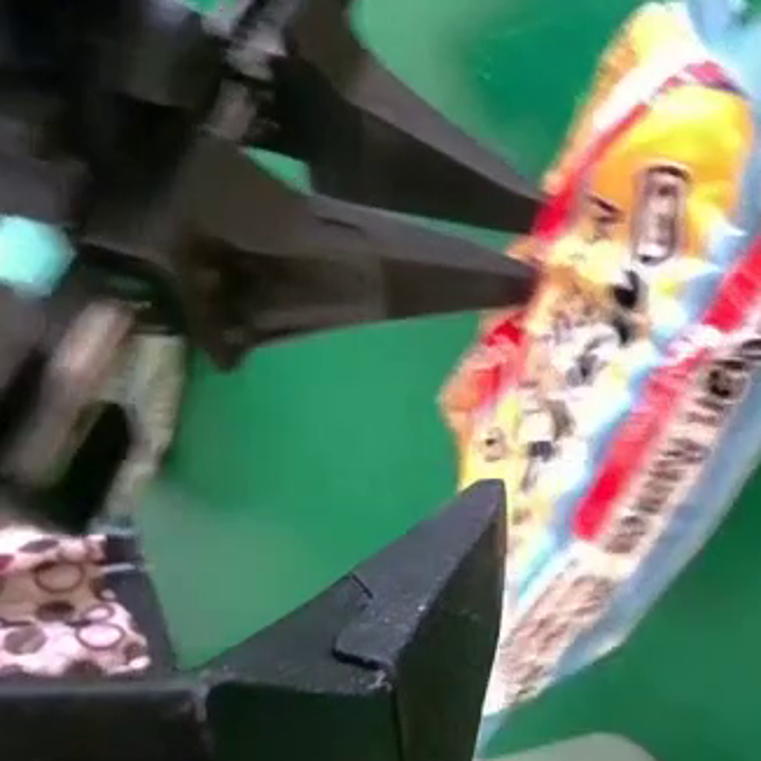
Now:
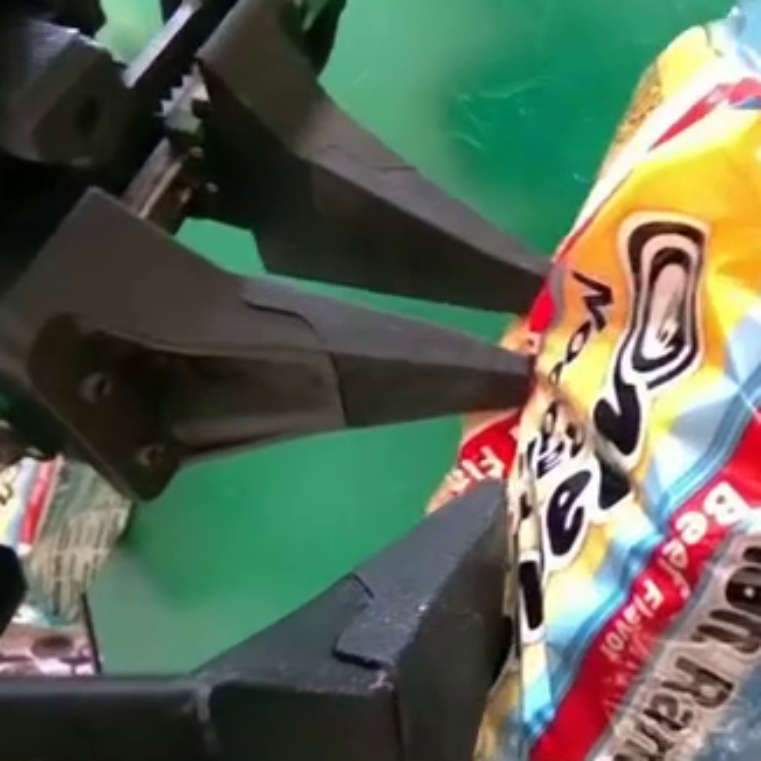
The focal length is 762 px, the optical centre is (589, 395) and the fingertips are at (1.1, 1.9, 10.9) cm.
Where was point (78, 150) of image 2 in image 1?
[187, 96]
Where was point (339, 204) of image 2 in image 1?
[383, 142]
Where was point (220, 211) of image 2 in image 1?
[280, 142]
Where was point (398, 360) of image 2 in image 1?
[435, 264]
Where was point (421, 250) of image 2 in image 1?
[448, 181]
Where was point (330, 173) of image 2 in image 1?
[375, 118]
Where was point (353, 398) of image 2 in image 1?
[396, 295]
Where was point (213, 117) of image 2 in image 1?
[284, 70]
